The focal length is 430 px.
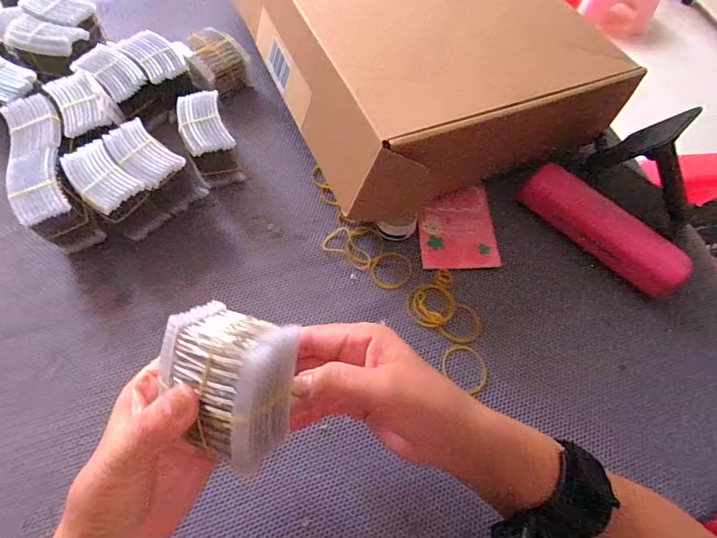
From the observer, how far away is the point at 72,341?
0.335 meters

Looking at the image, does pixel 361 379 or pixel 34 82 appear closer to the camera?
pixel 361 379

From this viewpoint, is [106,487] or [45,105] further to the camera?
[45,105]

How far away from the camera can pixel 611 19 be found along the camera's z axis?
1459mm

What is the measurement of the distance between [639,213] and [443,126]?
0.194 metres

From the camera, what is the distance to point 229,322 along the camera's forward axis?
8.50 inches

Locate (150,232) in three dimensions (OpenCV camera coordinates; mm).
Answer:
(-182, -32, 374)

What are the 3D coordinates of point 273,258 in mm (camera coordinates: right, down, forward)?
(-74, -10, 374)

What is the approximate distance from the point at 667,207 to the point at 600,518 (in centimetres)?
25.5

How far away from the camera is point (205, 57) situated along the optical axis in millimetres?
424

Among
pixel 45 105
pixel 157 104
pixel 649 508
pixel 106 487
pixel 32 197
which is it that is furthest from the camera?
pixel 157 104

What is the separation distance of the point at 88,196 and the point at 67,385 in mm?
145

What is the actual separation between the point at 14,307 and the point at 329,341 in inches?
10.70

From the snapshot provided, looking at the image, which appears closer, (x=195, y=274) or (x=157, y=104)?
(x=195, y=274)

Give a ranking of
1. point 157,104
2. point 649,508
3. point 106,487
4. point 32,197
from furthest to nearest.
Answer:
point 157,104 > point 32,197 > point 649,508 > point 106,487

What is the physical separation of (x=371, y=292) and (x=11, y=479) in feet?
0.940

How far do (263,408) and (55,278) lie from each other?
0.262 metres

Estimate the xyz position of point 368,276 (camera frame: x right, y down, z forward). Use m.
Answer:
(0.008, 0.006, 0.368)

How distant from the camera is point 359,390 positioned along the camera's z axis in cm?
21.7

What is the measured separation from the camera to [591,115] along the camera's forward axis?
38.9cm

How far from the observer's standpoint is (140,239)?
371 millimetres

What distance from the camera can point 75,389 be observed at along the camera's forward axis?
0.322 metres

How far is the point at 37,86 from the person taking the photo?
14.81 inches
